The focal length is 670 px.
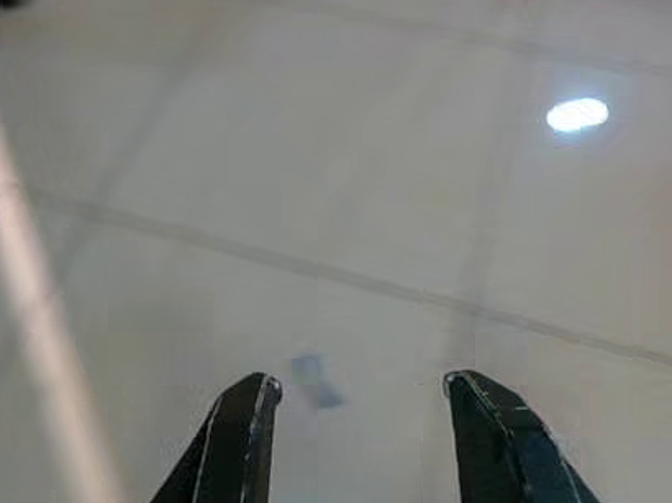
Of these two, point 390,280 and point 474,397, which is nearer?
point 474,397

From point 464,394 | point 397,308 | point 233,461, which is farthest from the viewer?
point 397,308

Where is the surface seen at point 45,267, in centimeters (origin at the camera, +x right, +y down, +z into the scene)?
(-40.8, 2.4, 92.1)

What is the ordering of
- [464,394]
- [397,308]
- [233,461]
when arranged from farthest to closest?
1. [397,308]
2. [464,394]
3. [233,461]

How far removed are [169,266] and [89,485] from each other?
0.309m

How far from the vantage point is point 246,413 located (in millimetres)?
91

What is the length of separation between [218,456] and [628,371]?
0.887 meters

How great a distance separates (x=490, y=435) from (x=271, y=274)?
0.838 metres

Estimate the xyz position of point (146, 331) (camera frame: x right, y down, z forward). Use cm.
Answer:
(-25.2, 10.8, 87.2)

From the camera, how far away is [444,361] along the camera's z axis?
0.862m

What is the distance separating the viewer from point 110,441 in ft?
2.627

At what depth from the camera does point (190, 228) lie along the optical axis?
37.29 inches

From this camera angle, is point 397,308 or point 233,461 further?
point 397,308

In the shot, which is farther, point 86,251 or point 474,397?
point 86,251

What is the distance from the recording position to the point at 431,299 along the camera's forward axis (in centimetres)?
90.1

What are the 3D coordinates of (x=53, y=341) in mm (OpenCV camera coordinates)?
(-376, 120, 866)

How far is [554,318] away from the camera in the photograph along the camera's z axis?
89.7cm

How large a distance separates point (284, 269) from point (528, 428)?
83.9 centimetres

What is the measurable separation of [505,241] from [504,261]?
1.36 inches

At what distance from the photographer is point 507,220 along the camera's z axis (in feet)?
3.241

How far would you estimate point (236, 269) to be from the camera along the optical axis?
0.922m

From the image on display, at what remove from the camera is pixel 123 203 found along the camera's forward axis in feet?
3.170

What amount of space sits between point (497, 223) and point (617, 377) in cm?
27.3
